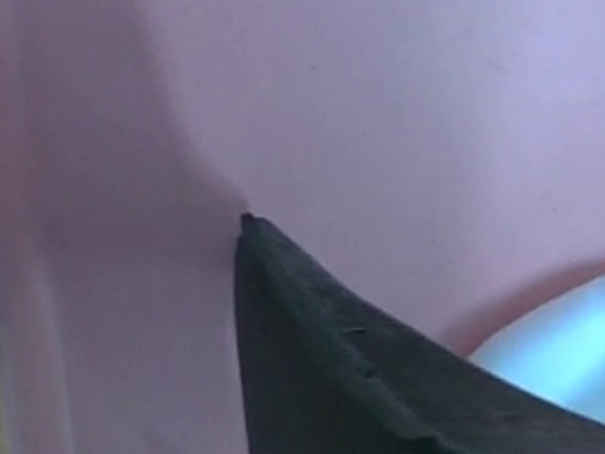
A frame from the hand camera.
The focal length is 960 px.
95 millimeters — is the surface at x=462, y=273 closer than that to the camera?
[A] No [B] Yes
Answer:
[A] No
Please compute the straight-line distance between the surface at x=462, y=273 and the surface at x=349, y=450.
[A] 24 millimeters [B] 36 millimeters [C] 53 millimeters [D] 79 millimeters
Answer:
[D] 79 millimeters
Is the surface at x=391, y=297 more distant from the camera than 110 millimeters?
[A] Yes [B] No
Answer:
[A] Yes
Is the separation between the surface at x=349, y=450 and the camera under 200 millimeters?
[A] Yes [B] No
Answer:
[A] Yes
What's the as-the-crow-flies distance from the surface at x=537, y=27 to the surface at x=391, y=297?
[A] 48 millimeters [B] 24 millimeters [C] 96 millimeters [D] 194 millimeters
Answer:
[A] 48 millimeters
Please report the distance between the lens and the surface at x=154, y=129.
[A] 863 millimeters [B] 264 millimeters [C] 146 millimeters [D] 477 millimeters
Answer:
[C] 146 millimeters
